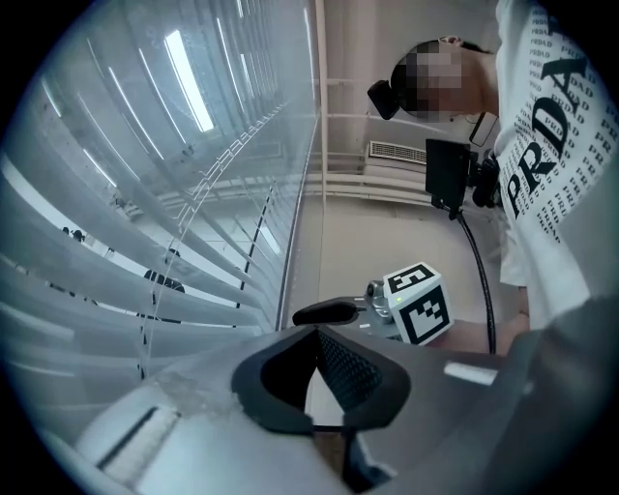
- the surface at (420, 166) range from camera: 56.4 in.
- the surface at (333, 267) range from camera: 66.2 in.
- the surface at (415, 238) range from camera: 71.2 in.
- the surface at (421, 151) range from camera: 51.6 in.
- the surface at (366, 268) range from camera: 65.1 in.
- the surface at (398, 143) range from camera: 57.1 in.
